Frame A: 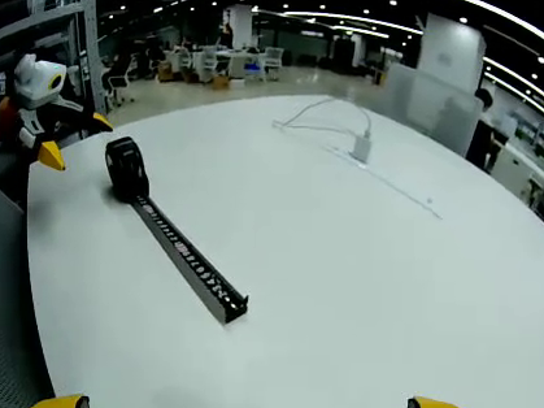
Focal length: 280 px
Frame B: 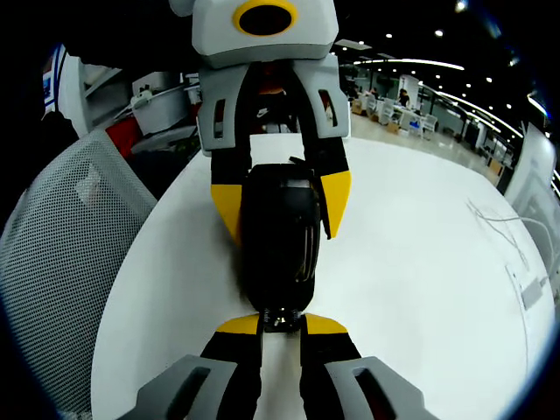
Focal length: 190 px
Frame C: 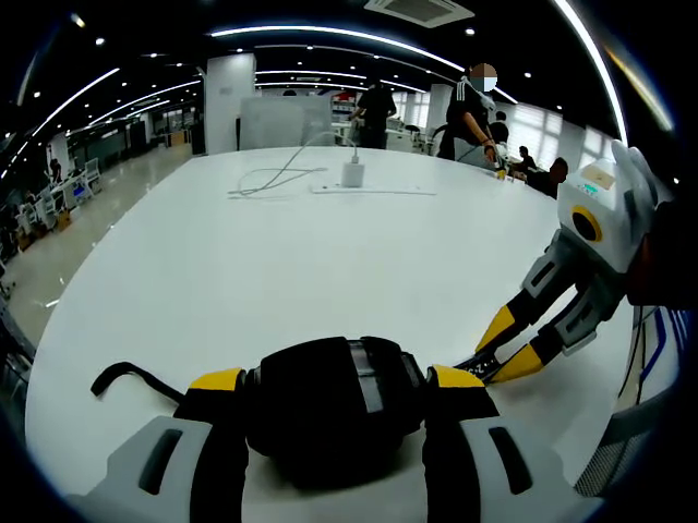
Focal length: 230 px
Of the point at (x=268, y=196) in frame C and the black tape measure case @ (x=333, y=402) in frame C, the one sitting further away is the point at (x=268, y=196) in frame C.
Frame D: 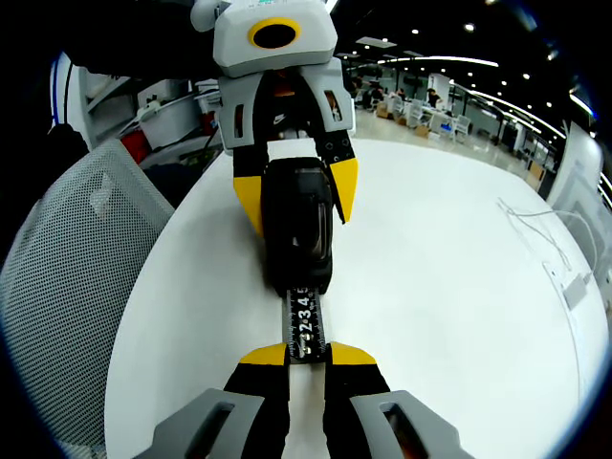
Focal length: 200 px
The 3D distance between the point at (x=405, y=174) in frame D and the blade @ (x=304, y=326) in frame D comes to 31.0 centimeters.
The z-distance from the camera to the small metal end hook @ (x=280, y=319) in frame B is 11.2 centimeters.
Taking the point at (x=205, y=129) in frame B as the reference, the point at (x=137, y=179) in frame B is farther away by 13.2 centimeters.
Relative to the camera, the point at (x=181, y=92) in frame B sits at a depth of 86.9 centimeters.
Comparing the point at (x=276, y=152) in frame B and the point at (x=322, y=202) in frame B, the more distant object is the point at (x=276, y=152) in frame B.
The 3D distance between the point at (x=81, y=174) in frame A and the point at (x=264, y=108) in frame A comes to 49.0 centimeters.
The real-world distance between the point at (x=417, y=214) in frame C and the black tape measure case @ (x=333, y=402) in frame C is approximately 38.6 centimeters.
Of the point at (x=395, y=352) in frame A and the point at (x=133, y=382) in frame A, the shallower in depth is the point at (x=133, y=382) in frame A.
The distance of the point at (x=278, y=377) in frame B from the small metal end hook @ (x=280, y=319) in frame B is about 4.5 centimeters.
